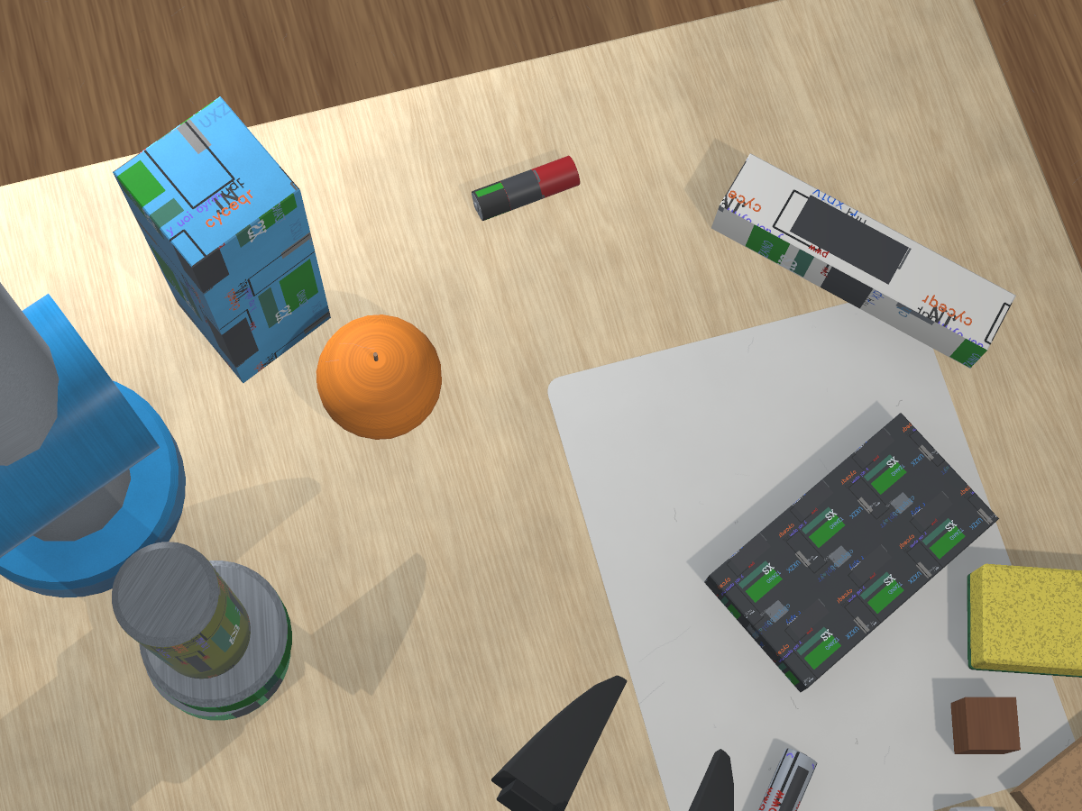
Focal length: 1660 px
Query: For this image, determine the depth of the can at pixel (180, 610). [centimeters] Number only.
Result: 82.1
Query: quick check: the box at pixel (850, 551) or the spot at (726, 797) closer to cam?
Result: spot at (726, 797)
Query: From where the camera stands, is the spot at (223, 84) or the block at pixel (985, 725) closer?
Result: block at pixel (985, 725)
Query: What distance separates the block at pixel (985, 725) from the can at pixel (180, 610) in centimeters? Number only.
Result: 48.5
